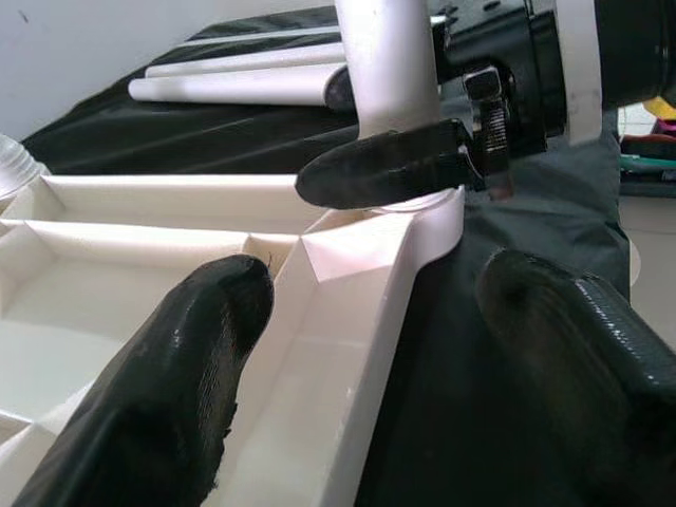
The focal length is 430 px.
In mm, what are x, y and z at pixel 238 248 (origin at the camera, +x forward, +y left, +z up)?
(216, 53, 1)

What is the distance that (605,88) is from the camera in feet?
0.449

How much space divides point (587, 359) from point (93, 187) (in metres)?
0.346

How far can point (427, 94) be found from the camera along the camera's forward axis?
0.175 metres

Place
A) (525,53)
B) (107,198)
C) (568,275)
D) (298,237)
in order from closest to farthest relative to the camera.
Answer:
(568,275), (525,53), (298,237), (107,198)

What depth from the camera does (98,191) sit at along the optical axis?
32.1 centimetres

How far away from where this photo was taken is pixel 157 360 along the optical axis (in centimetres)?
6.1

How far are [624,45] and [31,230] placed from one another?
0.336 m

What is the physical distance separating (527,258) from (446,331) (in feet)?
0.409

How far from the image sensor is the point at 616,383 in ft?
0.197

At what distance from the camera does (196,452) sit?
0.206ft

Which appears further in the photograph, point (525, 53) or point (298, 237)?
point (298, 237)

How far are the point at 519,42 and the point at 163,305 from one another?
13.4 centimetres

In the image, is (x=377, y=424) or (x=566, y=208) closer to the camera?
(x=377, y=424)

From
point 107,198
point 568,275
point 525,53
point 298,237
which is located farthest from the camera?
point 107,198

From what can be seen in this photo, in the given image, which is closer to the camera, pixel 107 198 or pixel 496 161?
pixel 496 161

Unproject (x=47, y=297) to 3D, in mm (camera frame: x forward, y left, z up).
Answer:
(270, 188, -30)

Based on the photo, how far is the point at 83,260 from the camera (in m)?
0.288

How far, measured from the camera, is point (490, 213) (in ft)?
0.865

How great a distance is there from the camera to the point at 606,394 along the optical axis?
2.43 inches

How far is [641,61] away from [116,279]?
27.7 cm

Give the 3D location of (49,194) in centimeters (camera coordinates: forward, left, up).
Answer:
(34.2, 23.5, 4.4)
